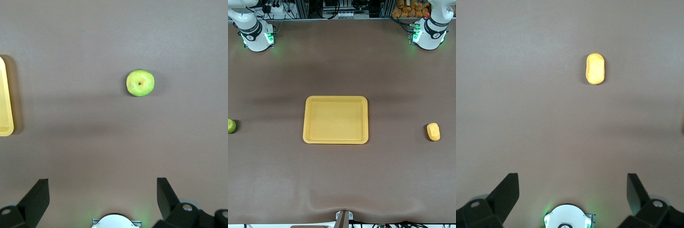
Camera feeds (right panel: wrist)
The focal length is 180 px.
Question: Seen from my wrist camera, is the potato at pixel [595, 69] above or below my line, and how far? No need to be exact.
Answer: up 17 cm

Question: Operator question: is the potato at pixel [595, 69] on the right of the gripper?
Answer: yes

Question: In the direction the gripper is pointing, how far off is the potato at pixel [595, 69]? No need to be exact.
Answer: 40 cm

